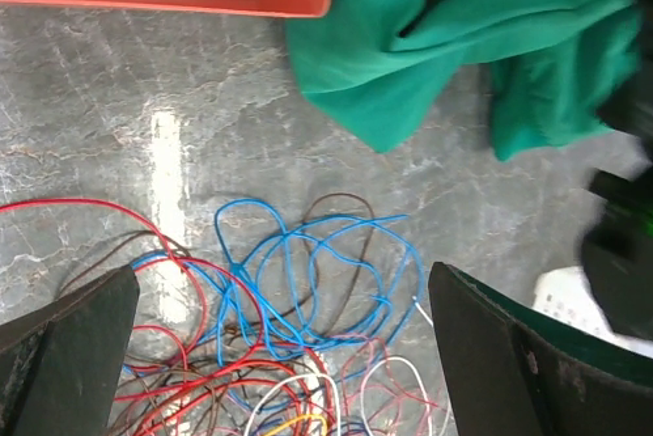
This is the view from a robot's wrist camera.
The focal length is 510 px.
How far across, left or right, is the green cloth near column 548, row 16 from the jaws?
Answer: right by 116 millimeters
In gripper-forward terms, how far away is the green cloth from the tips?
Answer: roughly 126 millimeters
